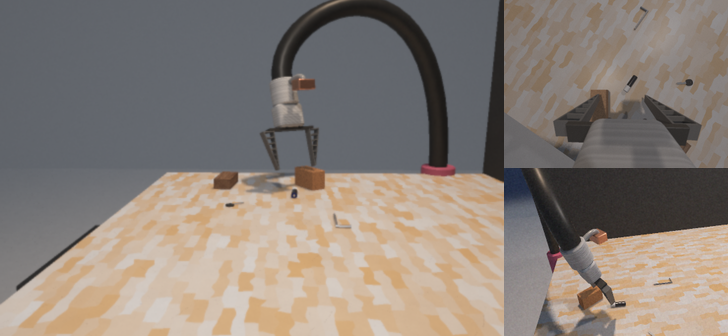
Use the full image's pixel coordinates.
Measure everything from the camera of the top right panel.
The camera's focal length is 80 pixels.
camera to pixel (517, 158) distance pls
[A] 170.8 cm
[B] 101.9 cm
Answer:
[B] 101.9 cm
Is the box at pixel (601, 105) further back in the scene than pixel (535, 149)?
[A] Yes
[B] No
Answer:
[B] No
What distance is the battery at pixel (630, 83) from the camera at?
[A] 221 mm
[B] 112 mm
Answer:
[A] 221 mm
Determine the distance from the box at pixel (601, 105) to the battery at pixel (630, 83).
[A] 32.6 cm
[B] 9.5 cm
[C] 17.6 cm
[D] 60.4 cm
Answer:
[B] 9.5 cm
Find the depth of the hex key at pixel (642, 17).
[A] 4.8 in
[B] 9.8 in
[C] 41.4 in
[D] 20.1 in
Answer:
[B] 9.8 in
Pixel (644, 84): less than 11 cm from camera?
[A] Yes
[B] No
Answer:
[B] No
